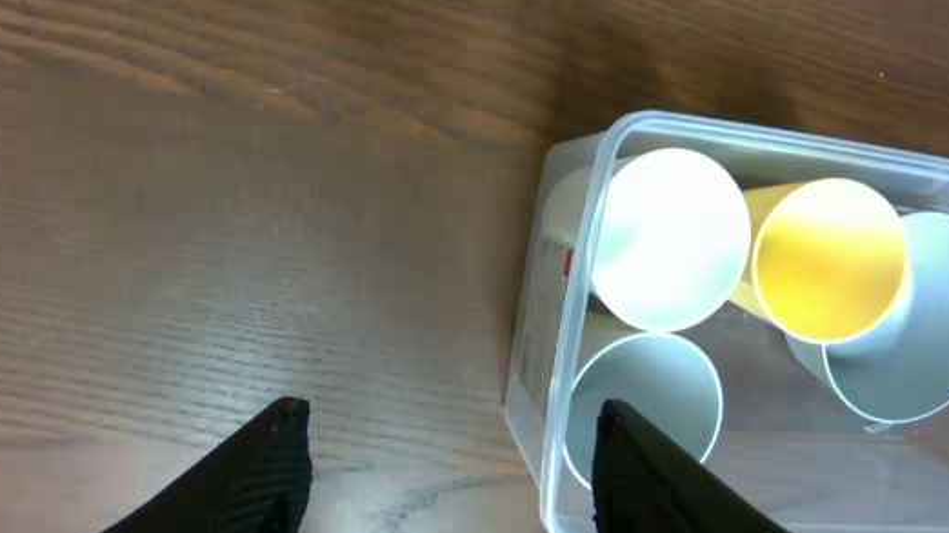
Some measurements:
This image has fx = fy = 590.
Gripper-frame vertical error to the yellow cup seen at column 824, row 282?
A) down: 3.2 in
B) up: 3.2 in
A
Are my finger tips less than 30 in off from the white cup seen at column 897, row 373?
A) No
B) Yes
B
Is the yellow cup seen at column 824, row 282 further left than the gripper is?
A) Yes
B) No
B
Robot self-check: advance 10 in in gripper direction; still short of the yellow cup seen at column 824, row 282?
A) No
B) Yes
A
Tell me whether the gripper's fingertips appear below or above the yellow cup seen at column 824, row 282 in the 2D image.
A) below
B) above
A
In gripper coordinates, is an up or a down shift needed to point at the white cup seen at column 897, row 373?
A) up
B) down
B
